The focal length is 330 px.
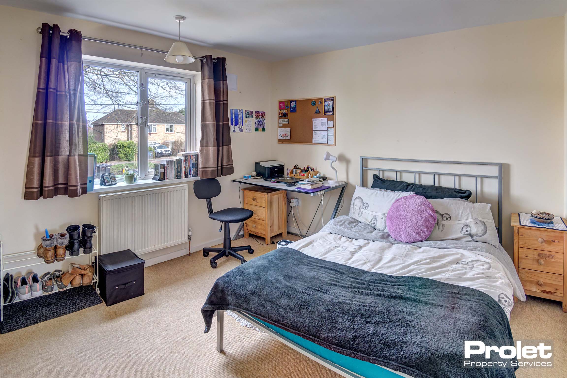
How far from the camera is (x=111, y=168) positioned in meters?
3.27

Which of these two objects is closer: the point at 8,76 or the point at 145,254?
the point at 8,76

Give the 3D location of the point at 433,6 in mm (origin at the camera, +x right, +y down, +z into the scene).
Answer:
(1154, -1412, 2523)

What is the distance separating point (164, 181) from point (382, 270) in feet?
7.90

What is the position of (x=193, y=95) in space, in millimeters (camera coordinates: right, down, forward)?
(-1067, -1099, 3857)

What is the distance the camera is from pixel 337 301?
1710mm

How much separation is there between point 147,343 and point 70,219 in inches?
56.6

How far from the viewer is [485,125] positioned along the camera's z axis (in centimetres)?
304

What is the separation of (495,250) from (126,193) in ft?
10.6

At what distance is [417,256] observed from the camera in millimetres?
2352

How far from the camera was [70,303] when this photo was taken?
2.66m

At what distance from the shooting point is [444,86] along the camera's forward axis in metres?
3.22

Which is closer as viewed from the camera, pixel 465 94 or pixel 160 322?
pixel 160 322

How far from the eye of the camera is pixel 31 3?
2467mm

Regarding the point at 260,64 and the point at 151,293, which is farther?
the point at 260,64

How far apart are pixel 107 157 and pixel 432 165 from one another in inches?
128

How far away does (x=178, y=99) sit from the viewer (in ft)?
12.3

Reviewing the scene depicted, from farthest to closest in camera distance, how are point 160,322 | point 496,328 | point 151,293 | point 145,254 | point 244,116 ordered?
point 244,116, point 145,254, point 151,293, point 160,322, point 496,328

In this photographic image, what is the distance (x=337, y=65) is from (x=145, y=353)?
3451mm

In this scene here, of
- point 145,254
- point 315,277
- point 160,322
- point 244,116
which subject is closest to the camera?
point 315,277

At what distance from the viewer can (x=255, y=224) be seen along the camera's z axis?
13.8 ft

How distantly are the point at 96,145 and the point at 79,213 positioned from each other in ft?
2.18

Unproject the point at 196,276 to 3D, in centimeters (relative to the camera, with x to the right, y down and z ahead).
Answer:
(-86, 87, 323)
